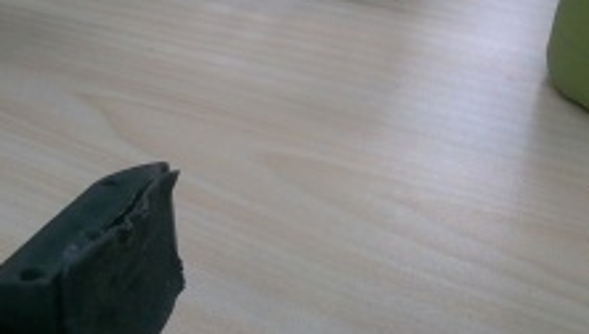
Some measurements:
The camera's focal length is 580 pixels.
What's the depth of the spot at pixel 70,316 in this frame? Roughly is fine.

3 in

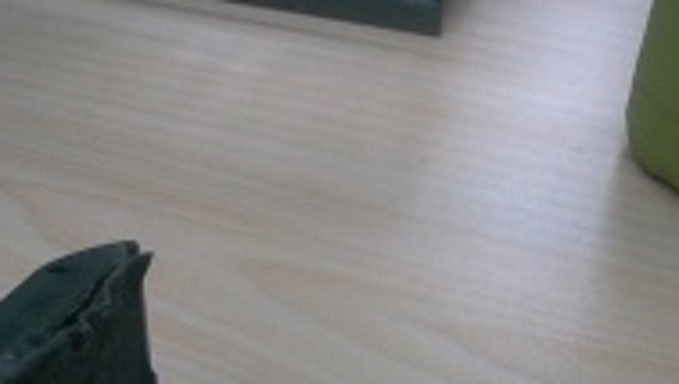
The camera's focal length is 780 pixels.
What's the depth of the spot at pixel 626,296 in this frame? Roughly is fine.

8 in

